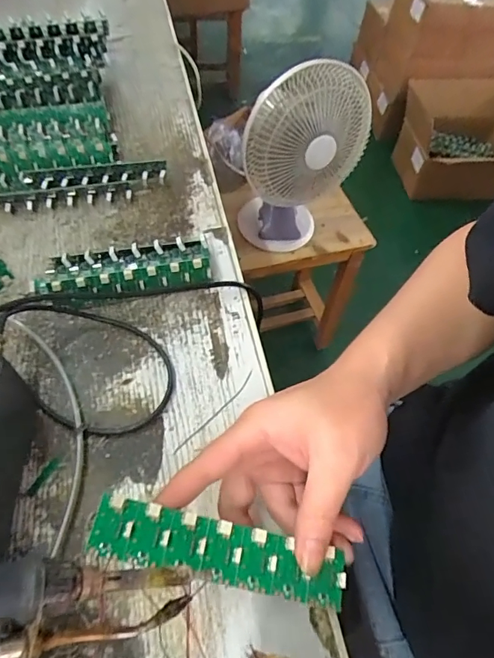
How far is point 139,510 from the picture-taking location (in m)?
0.23

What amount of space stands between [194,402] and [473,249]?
247 millimetres

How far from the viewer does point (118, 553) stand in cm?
22.2

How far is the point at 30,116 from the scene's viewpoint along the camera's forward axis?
46.9cm

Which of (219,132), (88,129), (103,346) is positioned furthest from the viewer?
(219,132)

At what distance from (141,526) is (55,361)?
172mm

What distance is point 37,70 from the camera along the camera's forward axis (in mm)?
491

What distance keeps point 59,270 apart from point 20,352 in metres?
0.08

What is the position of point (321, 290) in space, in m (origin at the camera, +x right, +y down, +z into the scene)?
(0.195, -0.099, 1.201)

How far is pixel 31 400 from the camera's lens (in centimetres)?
33.1

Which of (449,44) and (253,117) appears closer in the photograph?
(253,117)

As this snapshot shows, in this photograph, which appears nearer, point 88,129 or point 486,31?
point 88,129

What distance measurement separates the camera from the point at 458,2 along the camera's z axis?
54.27 inches

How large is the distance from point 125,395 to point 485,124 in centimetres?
165.4

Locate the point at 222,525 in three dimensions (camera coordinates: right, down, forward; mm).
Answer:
(-13, 106, 238)

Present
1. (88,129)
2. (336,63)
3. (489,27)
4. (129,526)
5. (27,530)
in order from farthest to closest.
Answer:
(489,27), (336,63), (88,129), (27,530), (129,526)

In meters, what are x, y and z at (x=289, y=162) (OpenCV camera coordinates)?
(0.062, -0.247, 0.683)

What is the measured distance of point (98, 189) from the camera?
1.474 ft

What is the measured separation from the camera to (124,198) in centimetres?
46.5

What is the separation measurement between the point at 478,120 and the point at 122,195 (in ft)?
4.86

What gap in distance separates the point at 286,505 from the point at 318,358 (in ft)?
3.16

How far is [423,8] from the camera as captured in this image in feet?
4.43

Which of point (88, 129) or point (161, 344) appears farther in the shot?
point (88, 129)
